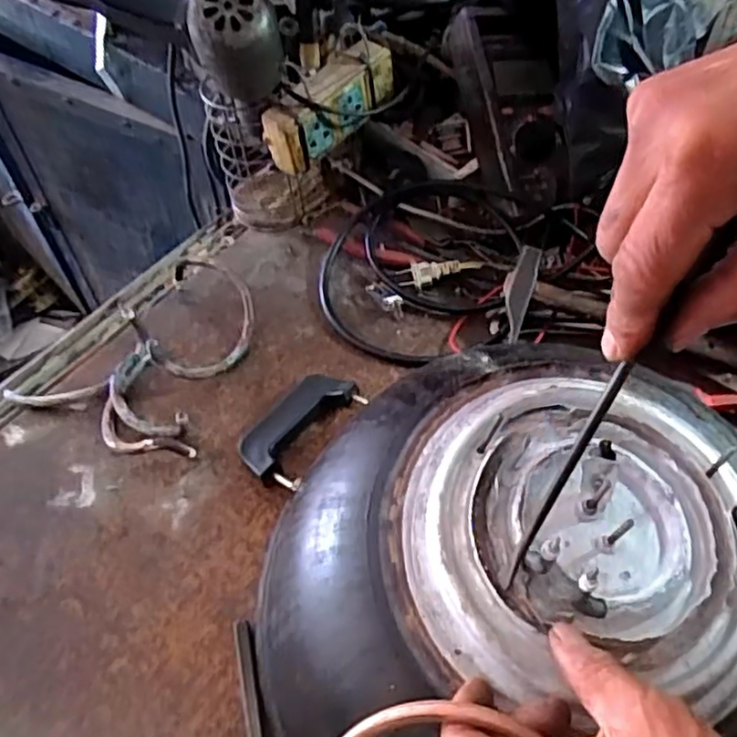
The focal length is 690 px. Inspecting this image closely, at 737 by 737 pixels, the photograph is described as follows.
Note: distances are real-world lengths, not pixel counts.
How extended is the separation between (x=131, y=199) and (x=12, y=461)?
566 mm

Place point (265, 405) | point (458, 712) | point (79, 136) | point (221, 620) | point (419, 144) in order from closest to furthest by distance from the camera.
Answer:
1. point (458, 712)
2. point (221, 620)
3. point (265, 405)
4. point (419, 144)
5. point (79, 136)

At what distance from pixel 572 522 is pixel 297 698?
0.568 ft

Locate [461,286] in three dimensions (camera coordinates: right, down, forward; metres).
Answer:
(0.086, -0.075, 0.620)

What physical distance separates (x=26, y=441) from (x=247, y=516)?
0.18m

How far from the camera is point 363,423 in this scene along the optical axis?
424 mm

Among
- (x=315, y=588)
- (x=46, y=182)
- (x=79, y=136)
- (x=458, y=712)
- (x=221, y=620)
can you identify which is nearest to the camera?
(x=458, y=712)

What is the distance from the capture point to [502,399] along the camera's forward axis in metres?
0.40

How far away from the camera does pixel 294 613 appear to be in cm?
38.0

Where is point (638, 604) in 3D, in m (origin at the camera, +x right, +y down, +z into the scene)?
(0.133, 0.115, 0.327)

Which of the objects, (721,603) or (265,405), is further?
(265,405)

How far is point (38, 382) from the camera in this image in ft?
1.93

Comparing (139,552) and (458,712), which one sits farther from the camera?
(139,552)

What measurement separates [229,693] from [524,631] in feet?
0.69

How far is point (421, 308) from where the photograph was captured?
61.1cm

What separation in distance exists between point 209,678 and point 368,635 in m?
0.16

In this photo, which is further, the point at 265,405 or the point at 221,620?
the point at 265,405

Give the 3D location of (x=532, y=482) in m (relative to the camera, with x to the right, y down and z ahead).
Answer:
(0.088, 0.061, 0.362)

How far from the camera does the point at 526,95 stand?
0.65 metres

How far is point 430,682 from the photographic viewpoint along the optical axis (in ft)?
1.06

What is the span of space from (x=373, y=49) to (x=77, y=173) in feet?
1.99

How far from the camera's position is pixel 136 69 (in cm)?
82.5

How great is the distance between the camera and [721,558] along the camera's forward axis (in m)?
0.34
